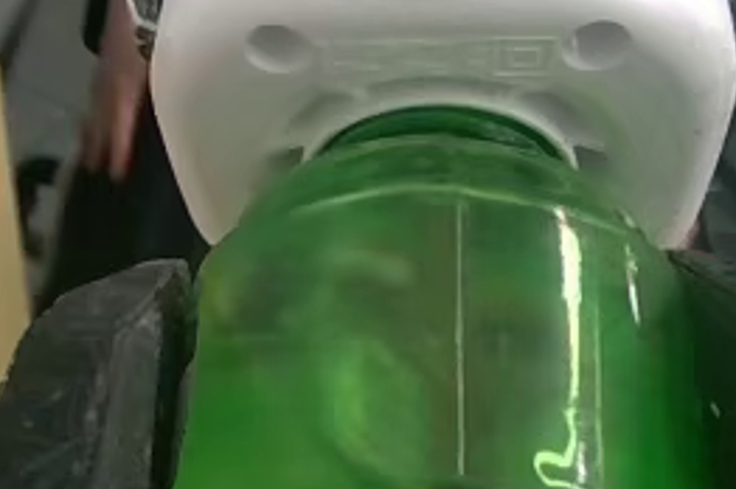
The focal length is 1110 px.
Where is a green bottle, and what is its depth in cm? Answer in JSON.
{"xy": [442, 456], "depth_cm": 7.2}
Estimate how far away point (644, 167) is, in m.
0.102
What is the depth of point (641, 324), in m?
0.082
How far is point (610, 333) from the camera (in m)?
0.080
